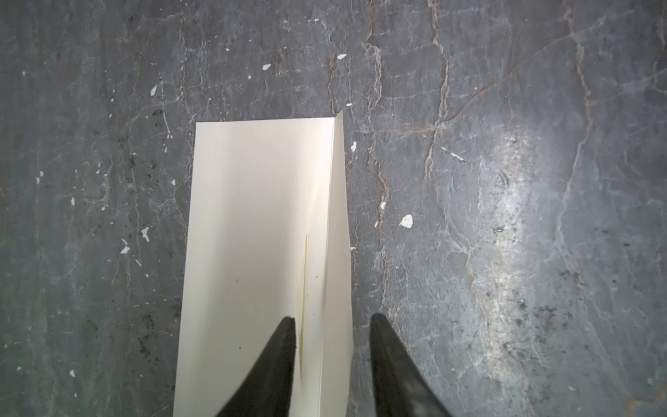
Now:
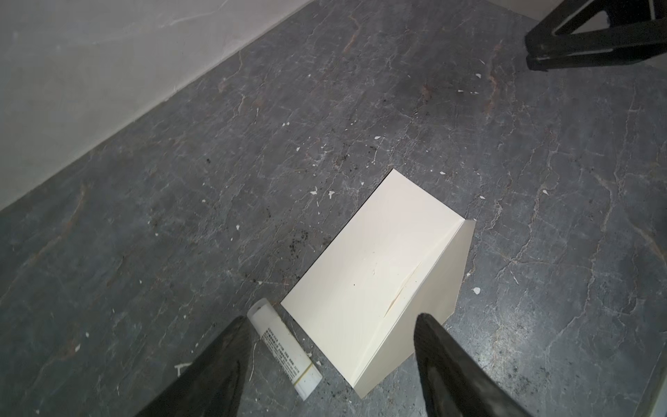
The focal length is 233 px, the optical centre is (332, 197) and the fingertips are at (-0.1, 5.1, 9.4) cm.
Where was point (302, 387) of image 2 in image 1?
out of view
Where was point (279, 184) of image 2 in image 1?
[81, 272]
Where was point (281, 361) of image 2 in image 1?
out of view
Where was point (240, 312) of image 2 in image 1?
out of view
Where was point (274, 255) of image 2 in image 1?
[131, 379]
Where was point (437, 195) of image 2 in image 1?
[278, 111]
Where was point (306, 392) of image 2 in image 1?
out of view
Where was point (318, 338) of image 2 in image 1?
out of view
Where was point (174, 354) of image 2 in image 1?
out of view
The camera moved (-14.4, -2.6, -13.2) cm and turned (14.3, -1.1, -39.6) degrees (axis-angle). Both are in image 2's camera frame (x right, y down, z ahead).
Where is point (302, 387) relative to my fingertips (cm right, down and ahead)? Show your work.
Match in image 1: out of view, so can't triangulate
Depth ~ 22.0 cm
Right of the camera ~ -2.9 cm
Down from the camera ~ 16.8 cm
From the fingertips = (right, down, depth) - fingertips = (-2.9, 16.8, 22.0) - (-0.1, 5.1, 9.4) = (-2.8, 11.7, 12.6) cm
Between the fingers? no
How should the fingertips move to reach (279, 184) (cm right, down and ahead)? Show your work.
Match in image 1: (81, 272)
Lens distortion: small
With the camera's turn undone = (81, 272) rotated by (-14.3, 1.1, 39.6) degrees = (77, 150)
Disparity in x = 77 - 279 = -202 px
Pixels from centre = 77 - 332 = -255 px
Depth = (focal length * move right - pixels from centre * move ahead) / disparity = (233 * (-14.4) - (-255) * (-13.2)) / (-202) = (-3355.2 - 3366) / (-202) = -6721.2 / (-202) = 33.3 cm
Right of the camera = (x - centre x) * depth / focal length = (279 - 332) * 33.3 / 233 = -7.6 cm
Down from the camera = (y - centre y) * depth / focal length = (184 - 197) * 33.3 / 233 = -1.9 cm
From the fingertips = (right, down, depth) - fingertips = (-7.6, -1.9, 33.3) - (-0.1, 5.1, 9.4) = (-7.5, -7.0, 23.9) cm
Between the fingers? no
